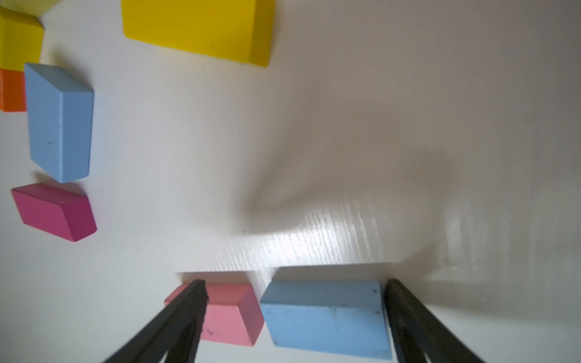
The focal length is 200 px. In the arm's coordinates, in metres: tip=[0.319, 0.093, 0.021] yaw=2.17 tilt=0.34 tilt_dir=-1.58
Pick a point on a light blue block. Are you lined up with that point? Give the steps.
Light blue block: pixel (323, 316)
Spot straight below the gripper: (298, 282)
Gap right in the picture ≈ 0.015 m
Gap up in the picture ≈ -0.007 m
Picture right, in the arm's axes = (cos(yaw), sin(yaw)) = (cos(2.17), sin(2.17)) = (-0.564, 0.826)
Picture up, in the arm's axes = (-sin(yaw), cos(yaw)) = (-0.826, -0.564)
Move = gap right · picture right + gap up · picture up = 0.015 · (-0.564, 0.826) + (-0.007) · (-0.826, -0.564) = (-0.003, 0.016) m
Target = tip + move = (0.319, 0.093) + (-0.003, 0.016) = (0.316, 0.109) m
Length of the move = √((-0.003)² + 0.016²) = 0.016 m
Lined up (within 0.02 m)? 0.016 < 0.02, so yes
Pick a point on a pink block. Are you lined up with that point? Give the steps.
Pink block: pixel (232, 315)
Spot straight below the gripper: (298, 282)
Gap right in the picture ≈ -0.035 m
Gap up in the picture ≈ -0.022 m
Picture right, in the arm's axes = (cos(yaw), sin(yaw)) = (cos(2.17), sin(2.17)) = (-0.564, 0.826)
Picture up, in the arm's axes = (-sin(yaw), cos(yaw)) = (-0.826, -0.564)
Move = gap right · picture right + gap up · picture up = -0.035 · (-0.564, 0.826) + (-0.022) · (-0.826, -0.564) = (0.038, -0.017) m
Target = tip + move = (0.319, 0.093) + (0.038, -0.017) = (0.357, 0.076) m
Length of the move = √(0.038² + (-0.017)²) = 0.042 m
Lined up (within 0.02 m)? 0.042 ≥ 0.02, so no
